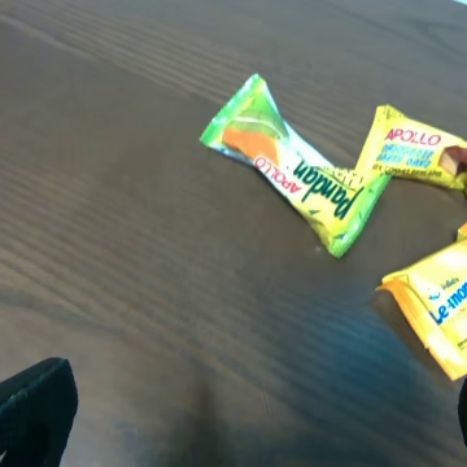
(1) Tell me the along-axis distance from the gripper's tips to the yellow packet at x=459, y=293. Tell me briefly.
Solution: Approx. 112 mm.
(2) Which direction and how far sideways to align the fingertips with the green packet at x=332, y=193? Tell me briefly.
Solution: Looks like 38 mm to the right.
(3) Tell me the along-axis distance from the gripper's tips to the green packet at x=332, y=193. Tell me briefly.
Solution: Around 156 mm to go.
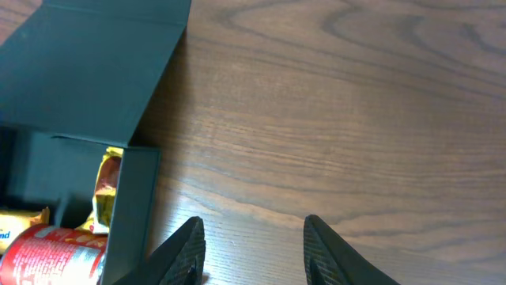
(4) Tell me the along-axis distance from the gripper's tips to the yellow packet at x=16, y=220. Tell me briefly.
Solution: Approx. 159 mm.
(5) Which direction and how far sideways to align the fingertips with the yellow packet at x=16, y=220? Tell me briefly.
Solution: Looks like 275 mm to the left.
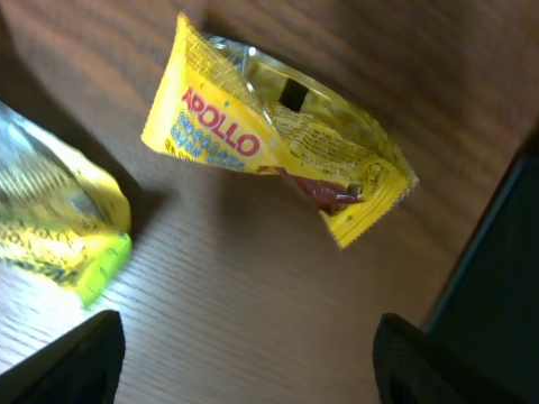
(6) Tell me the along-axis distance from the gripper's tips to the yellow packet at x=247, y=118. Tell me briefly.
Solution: Approx. 55 mm.
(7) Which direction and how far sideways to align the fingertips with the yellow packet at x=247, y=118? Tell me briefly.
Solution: Looks like 1 mm to the right.
